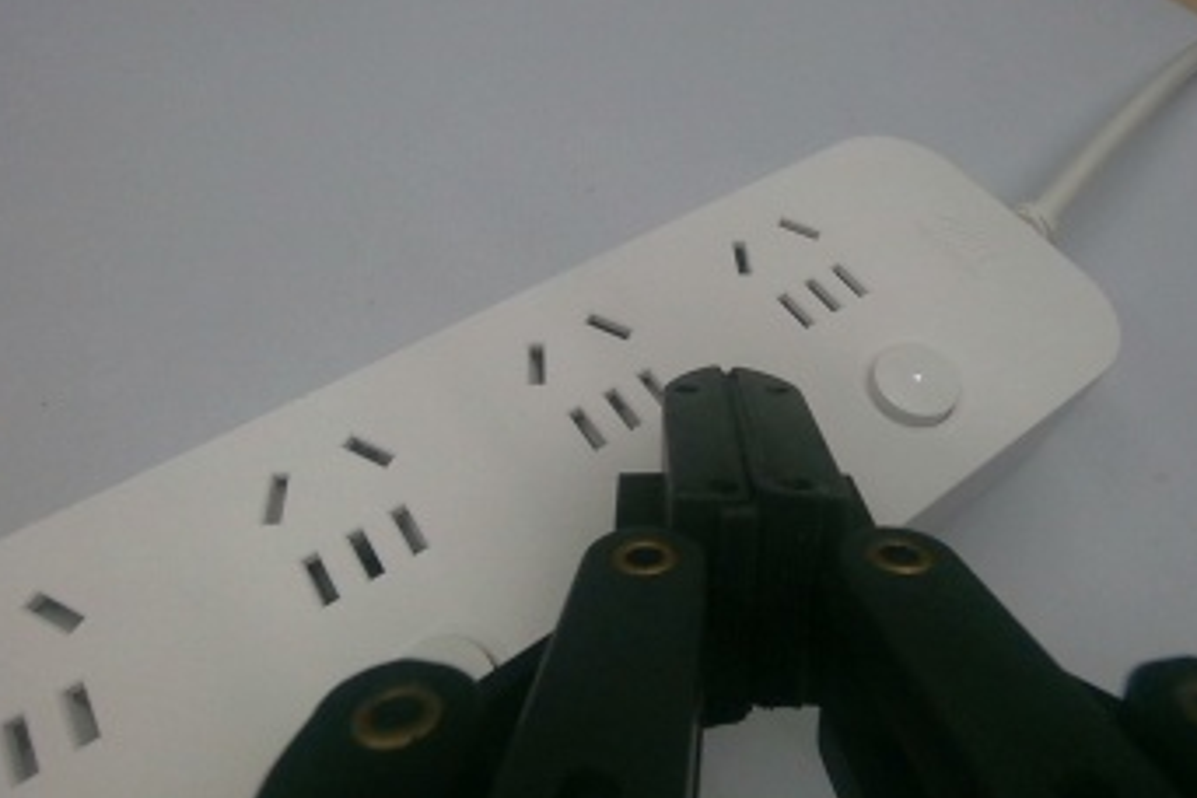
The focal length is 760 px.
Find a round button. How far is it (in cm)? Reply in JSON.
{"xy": [915, 379], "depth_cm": 12.3}
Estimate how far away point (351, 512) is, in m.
0.11
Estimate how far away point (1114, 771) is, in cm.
4.8
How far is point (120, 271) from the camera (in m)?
0.17
